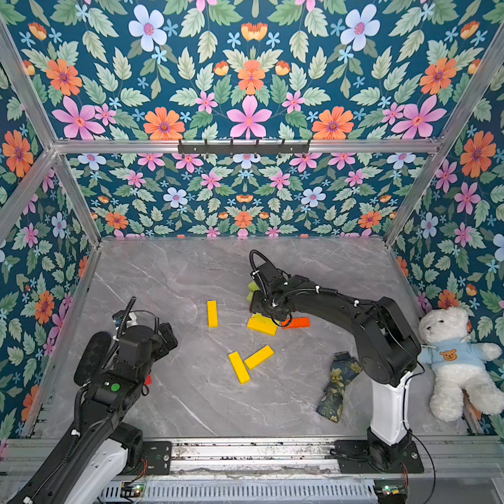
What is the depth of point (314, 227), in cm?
123.5
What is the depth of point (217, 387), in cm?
86.4
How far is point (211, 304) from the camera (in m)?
1.024
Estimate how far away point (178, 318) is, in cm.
100.4
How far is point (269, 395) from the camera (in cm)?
85.5
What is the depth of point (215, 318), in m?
0.995
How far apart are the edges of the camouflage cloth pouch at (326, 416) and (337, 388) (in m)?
0.078
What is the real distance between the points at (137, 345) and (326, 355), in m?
0.587
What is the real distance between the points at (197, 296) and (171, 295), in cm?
8.8
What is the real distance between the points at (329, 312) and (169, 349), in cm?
37.7
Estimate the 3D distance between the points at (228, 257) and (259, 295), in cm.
32.4
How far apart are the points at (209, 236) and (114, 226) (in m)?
0.378
